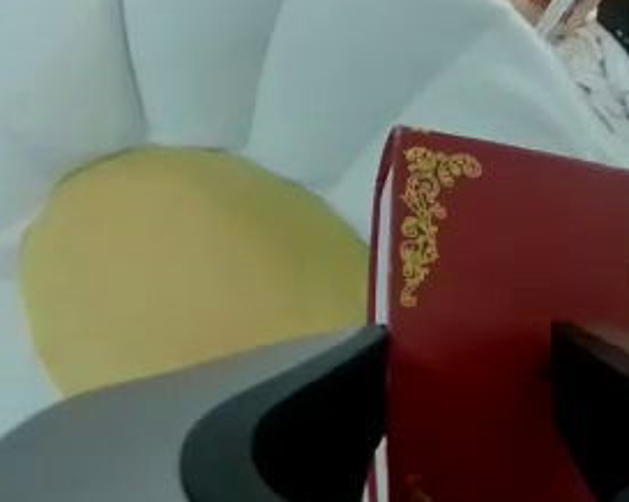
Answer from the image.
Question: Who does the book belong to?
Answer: Can't tell from the photo.

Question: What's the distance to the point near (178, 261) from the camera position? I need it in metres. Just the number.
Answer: 0.419

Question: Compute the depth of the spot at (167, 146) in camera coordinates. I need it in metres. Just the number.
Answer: 0.460

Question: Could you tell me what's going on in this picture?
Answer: A gripper with black fingertips is at a dark red book with gold corner decoration, above a soft-looking white, petal-shaped item with a yellow center.

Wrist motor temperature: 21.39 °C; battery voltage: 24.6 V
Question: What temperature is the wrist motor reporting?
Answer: The wrist motor is reporting 21.39 °C.

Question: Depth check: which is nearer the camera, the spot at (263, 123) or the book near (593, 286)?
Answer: book near (593, 286)

